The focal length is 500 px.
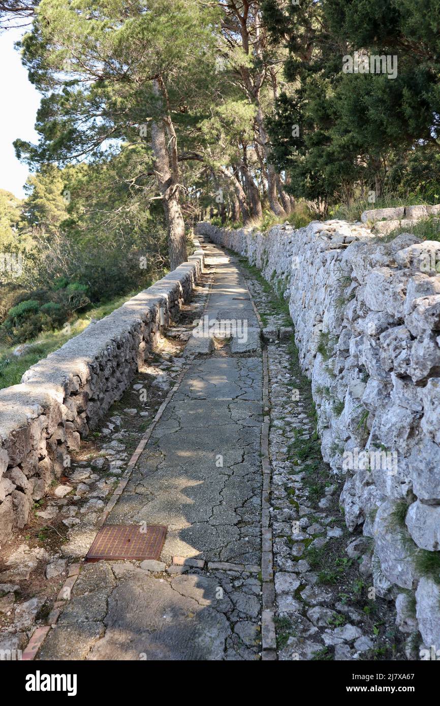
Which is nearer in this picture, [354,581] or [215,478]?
[354,581]

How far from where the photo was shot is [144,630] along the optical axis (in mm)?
3170

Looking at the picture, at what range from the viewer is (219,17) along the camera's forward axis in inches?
553

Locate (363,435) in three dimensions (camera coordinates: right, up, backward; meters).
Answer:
(1.13, -0.65, -3.93)

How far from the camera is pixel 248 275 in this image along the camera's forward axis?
18672mm

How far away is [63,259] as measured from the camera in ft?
62.0

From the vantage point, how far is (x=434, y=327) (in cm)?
279

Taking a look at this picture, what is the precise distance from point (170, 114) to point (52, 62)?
5.44 metres

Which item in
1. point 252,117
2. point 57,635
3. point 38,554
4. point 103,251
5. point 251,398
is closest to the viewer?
point 57,635

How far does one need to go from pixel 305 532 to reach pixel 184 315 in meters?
8.56

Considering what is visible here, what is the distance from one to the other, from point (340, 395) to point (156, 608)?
2.58 meters

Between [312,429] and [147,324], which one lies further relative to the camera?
[147,324]

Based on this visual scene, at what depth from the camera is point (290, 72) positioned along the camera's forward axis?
1345 cm

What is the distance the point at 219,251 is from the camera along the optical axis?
3108 centimetres

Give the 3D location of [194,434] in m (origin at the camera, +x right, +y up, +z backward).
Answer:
(-0.30, -0.97, -5.90)

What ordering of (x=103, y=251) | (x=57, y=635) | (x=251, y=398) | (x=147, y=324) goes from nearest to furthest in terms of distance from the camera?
1. (x=57, y=635)
2. (x=251, y=398)
3. (x=147, y=324)
4. (x=103, y=251)

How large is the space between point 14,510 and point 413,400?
3143 mm

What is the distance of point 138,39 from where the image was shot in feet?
38.8

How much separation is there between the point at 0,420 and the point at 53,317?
13306 millimetres

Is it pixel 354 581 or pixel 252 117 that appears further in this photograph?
pixel 252 117

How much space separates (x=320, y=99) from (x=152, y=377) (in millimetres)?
7116

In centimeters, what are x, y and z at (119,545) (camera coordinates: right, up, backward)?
(-81, -154, -398)

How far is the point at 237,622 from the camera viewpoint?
325 cm
